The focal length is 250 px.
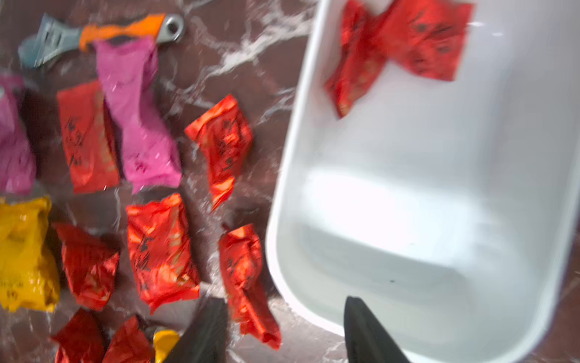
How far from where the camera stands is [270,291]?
235 mm

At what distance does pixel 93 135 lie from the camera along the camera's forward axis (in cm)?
24.9

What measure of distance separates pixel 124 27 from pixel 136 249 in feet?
0.717

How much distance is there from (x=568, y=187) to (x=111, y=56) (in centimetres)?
33.1

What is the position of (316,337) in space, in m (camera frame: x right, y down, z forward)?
(0.023, 0.130, 0.230)

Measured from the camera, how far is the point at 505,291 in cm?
16.6

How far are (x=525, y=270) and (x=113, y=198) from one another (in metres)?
0.348

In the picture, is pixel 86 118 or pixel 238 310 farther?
pixel 86 118

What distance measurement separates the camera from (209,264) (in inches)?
9.60

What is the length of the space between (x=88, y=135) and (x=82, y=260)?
0.116m

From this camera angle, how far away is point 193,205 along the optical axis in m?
0.246

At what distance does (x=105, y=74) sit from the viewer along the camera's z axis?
0.685 ft

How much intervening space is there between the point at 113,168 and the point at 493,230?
34.1cm

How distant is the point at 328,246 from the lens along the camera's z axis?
225mm

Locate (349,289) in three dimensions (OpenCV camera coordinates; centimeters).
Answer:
(5.0, 8.4, 21.4)

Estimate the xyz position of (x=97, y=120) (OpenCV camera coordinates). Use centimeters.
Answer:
(-19.9, -5.9, 24.8)

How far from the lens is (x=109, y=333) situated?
10.35 inches

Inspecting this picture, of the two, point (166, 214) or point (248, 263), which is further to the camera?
point (166, 214)

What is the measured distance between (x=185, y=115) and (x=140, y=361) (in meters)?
0.212

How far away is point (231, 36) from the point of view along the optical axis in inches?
9.36
